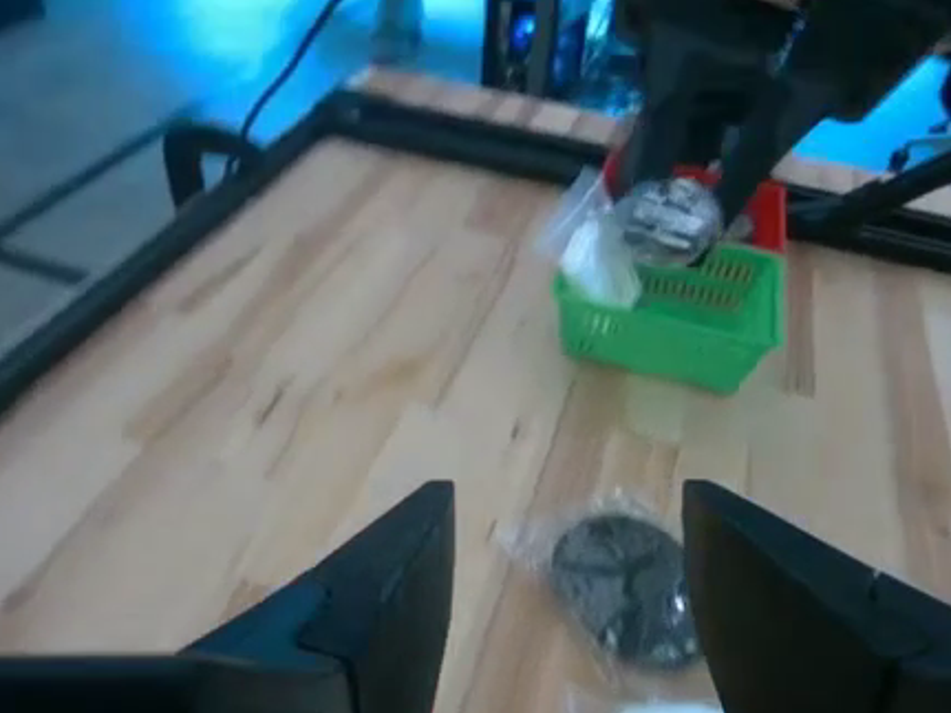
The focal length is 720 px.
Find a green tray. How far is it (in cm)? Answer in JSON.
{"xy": [698, 334], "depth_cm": 46.0}
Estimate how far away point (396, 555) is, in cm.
7.7
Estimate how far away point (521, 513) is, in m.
0.412
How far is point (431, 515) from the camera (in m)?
0.089
